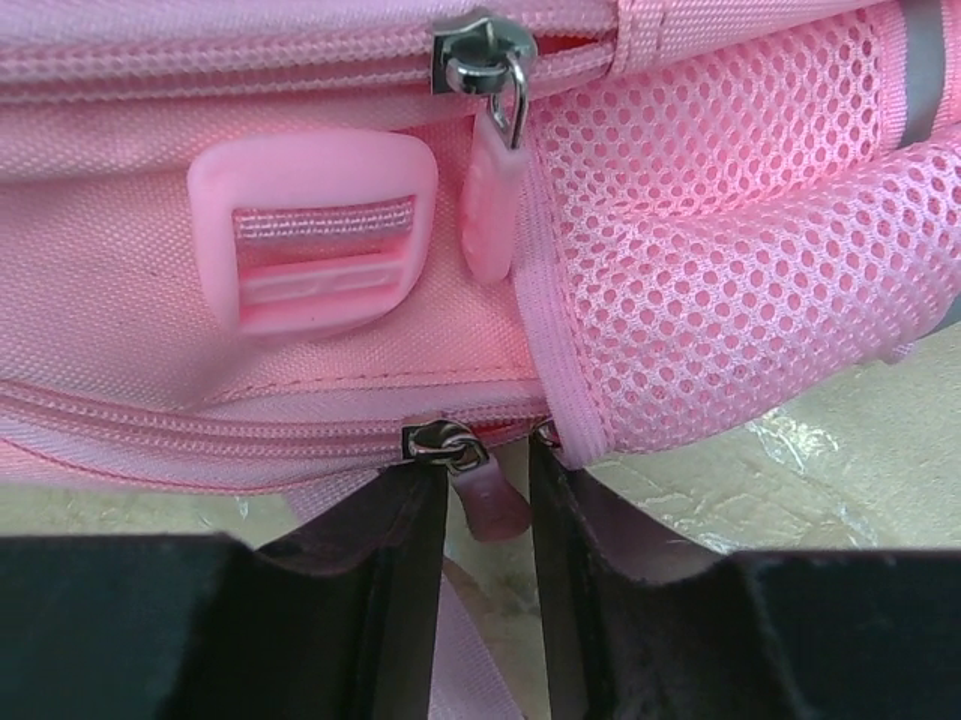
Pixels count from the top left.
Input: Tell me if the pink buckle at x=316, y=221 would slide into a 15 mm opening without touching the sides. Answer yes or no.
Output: No.
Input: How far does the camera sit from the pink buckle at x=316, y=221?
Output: 86 mm.
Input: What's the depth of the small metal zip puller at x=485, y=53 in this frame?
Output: 78 mm.
